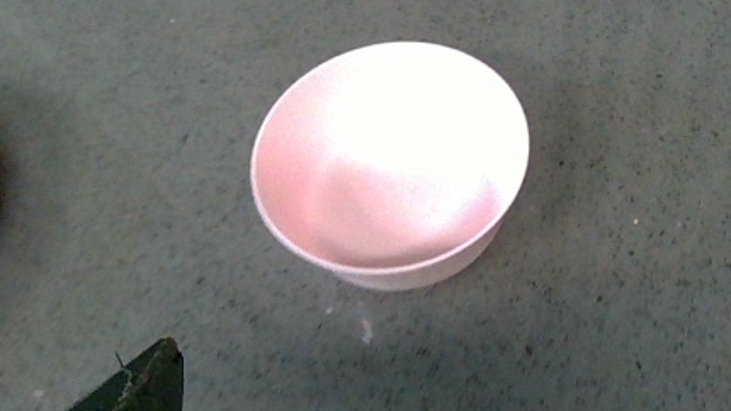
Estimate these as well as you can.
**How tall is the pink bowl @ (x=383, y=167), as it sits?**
Its top is 1.6in up.

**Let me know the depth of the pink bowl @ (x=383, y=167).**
Roughly 13.3in from the viewpoint.

